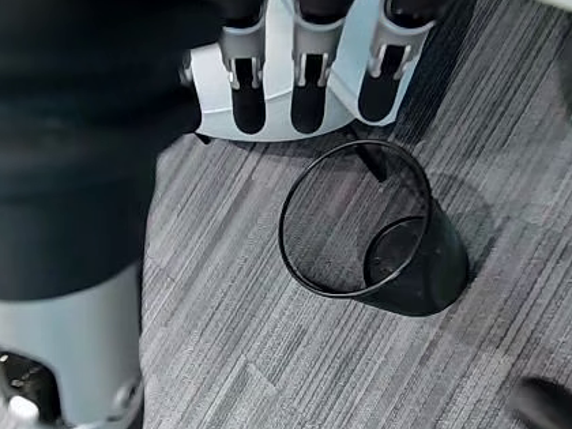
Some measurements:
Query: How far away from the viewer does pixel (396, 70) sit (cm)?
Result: Its depth is about 15.6 cm.
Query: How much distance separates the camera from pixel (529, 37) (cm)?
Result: 76.6 cm.
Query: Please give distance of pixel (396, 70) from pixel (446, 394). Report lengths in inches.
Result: roughly 24.5 in
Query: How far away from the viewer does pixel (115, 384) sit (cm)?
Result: Maybe 7.9 cm.
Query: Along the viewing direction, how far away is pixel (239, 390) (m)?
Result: Approximately 0.822 m.
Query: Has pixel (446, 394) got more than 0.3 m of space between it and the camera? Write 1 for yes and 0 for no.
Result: 1
